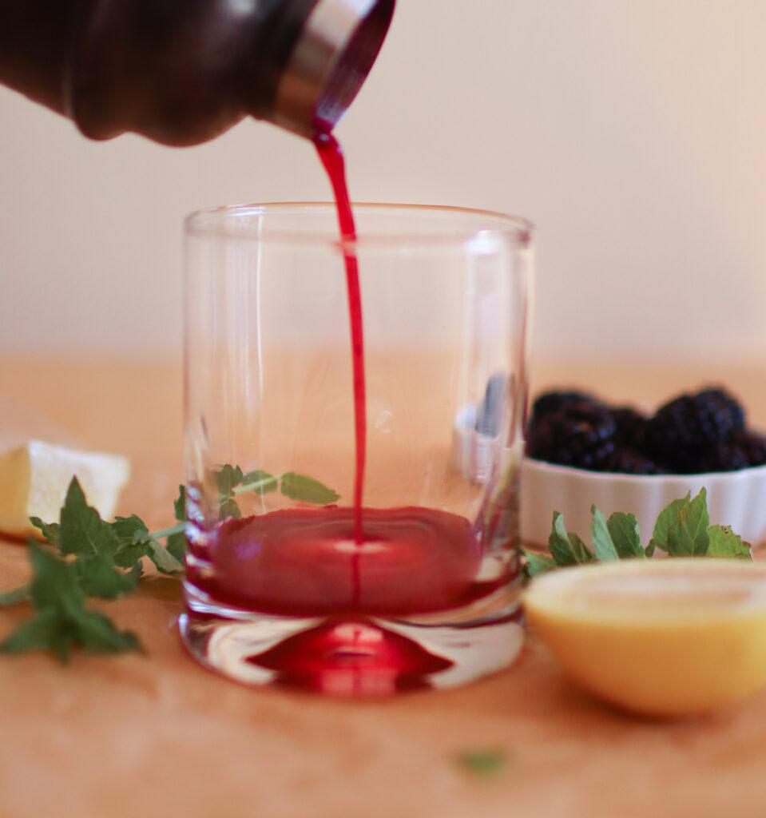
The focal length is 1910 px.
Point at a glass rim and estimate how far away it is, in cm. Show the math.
Location: (331, 238)
Edges: (184, 224), (532, 228)
Apparent span = √((532 − 184)² + (228 − 224)²) = 348 px
Actual span ≈ 7.7 cm
Depth = focal length × actual span ÷ apparent span = 1910 × 7.7 ÷ 348 = 42.3 cm
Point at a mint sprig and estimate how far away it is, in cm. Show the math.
Location: (627, 538)
Edges: (524, 549), (730, 529)
Apparent span = √((730 − 524)² + (549 − 529)²) = 207 px
Actual span ≈ 4.9 cm
Depth = focal length × actual span ÷ apparent span = 1910 × 4.9 ÷ 207 = 45.2 cm
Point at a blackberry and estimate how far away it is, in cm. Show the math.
Location: (692, 428)
Edges: (649, 453), (738, 403)
Apparent span = √((738 − 649)² + (453 − 403)²) = 102 px
Actual span ≈ 3.0 cm
Depth = focal length × actual span ÷ apparent span = 1910 × 3.0 ÷ 102 = 56.2 cm
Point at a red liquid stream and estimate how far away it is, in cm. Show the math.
Location: (353, 291)
Edges: (330, 133), (363, 539)
Apparent span = √((363 − 330)² + (539 − 133)²) = 407 px
Actual span ≈ 9.1 cm
Depth = focal length × actual span ÷ apparent span = 1910 × 9.1 ÷ 407 = 42.7 cm
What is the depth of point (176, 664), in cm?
42.2
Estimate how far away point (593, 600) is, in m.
0.402
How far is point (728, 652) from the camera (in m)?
0.384
